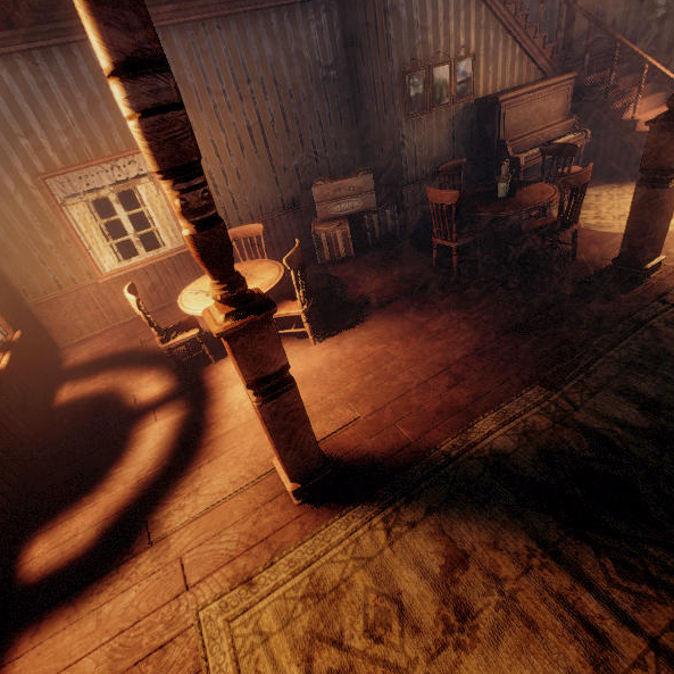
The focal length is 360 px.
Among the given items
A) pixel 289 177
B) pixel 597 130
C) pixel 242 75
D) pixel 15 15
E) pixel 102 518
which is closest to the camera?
pixel 102 518

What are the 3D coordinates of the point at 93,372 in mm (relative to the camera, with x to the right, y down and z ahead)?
(-3499, 504, 5152)

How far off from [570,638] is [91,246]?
275 inches

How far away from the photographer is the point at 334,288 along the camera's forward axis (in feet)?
18.9

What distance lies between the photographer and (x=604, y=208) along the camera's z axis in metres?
6.08

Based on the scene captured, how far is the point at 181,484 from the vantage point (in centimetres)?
321

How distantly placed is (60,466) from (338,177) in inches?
231

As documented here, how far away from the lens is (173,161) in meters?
1.56

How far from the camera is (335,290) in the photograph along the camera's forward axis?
18.7 feet

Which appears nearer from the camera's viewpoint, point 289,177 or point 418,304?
point 418,304

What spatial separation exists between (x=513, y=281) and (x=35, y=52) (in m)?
6.82

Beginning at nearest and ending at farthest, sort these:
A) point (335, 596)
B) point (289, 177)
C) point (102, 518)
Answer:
point (335, 596)
point (102, 518)
point (289, 177)

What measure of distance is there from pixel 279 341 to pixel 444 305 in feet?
10.2

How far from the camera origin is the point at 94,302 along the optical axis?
6004 millimetres

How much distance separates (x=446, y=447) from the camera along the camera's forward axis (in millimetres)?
2959

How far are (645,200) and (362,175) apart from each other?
12.7 ft

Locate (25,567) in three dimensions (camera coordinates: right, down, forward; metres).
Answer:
(-2.49, 1.84, 2.84)

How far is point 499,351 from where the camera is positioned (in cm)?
380

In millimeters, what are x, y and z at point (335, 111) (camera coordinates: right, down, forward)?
(-26, -4162, 6742)

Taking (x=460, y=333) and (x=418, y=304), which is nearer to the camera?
(x=460, y=333)

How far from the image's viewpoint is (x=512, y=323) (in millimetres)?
4137

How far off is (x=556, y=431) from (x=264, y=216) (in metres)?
5.88

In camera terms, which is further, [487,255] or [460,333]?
[487,255]
